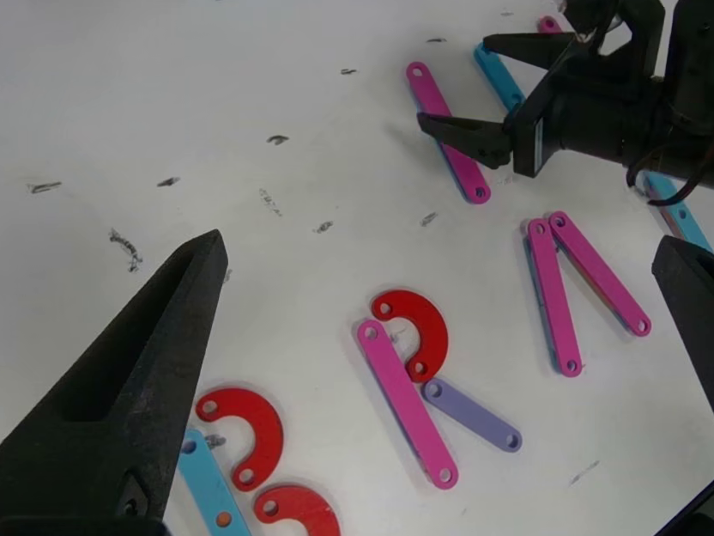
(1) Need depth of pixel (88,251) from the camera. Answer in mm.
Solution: 379 millimetres
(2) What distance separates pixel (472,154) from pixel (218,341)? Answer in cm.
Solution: 22.3 centimetres
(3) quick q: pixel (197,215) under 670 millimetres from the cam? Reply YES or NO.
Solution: YES
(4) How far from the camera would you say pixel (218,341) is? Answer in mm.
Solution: 383 millimetres
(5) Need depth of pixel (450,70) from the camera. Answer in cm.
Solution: 48.2 centimetres
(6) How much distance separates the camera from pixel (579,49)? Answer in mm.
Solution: 347 millimetres
